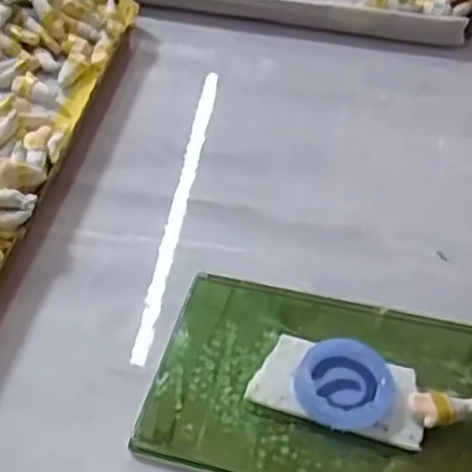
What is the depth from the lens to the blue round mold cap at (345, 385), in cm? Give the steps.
Opposite edges: (293, 386), (396, 386)
Actual size across the line of sight ≈ 2.9 cm
Size in pixels = 396 - 293 = 103 px
Focal length ≈ 740 px
Depth = focal length × actual size / size in pixels = 740 × 2.9 / 103 = 20.8 cm
